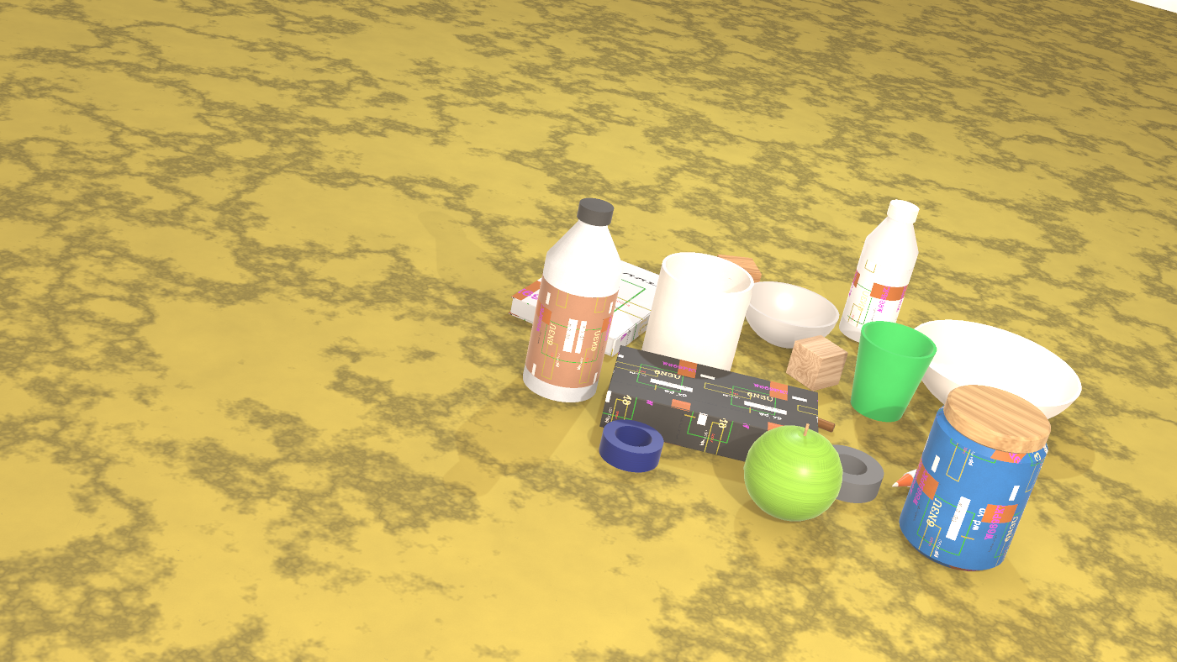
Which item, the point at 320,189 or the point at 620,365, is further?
the point at 320,189

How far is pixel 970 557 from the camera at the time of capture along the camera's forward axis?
1101 millimetres

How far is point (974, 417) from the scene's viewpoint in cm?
107.1

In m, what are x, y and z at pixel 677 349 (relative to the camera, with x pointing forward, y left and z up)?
(1.290, -0.083, -0.018)

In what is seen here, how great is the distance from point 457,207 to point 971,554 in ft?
2.398

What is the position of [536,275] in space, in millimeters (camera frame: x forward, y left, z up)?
(1457, 54, 59)

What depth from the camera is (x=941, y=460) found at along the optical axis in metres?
1.088

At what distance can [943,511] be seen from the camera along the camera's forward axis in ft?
3.588

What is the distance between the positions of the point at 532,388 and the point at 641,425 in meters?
0.113

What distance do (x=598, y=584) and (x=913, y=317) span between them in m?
0.677

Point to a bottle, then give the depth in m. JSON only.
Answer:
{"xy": [575, 308], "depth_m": 1.189}

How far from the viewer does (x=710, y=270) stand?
52.80 inches

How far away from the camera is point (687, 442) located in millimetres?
1199

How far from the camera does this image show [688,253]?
1332 mm

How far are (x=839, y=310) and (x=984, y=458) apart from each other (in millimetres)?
480

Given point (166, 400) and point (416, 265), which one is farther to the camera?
point (416, 265)

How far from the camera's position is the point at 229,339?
1216 millimetres

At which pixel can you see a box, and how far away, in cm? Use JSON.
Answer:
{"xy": [703, 403], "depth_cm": 120.1}
